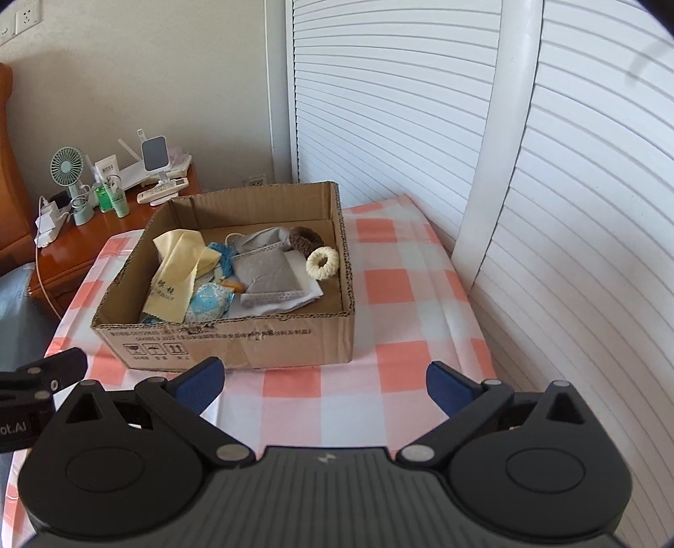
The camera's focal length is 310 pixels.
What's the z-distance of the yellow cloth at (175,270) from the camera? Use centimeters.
32.9 cm
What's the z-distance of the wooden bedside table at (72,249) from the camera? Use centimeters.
54.8 cm
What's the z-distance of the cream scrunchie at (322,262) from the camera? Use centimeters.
36.9 cm
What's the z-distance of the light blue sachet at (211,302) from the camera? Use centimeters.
30.9 cm
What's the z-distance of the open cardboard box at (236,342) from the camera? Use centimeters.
26.1 cm
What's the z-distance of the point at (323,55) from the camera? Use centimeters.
59.8 cm
